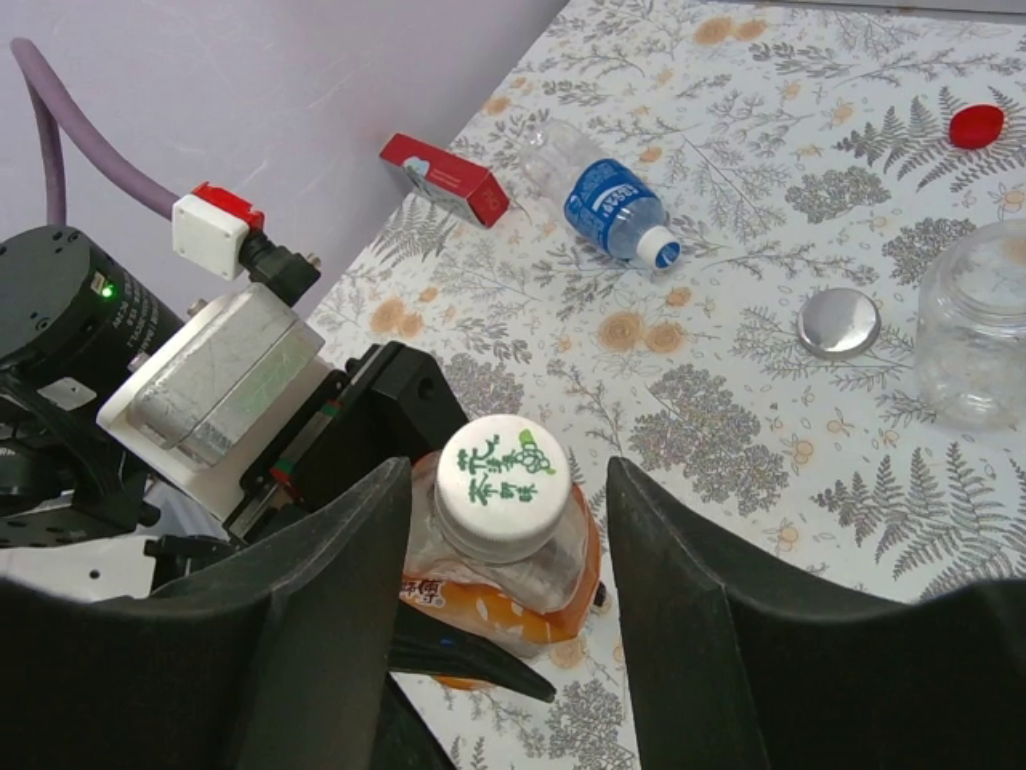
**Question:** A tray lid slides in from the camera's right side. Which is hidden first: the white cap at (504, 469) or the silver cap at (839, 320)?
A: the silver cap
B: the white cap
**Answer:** A

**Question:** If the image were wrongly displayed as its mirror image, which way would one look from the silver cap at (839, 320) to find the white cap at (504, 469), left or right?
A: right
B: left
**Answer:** A

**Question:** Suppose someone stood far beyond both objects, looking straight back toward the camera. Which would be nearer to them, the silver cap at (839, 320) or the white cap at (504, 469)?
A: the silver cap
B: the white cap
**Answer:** A

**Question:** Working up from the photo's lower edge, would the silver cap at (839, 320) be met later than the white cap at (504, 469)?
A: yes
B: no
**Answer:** A

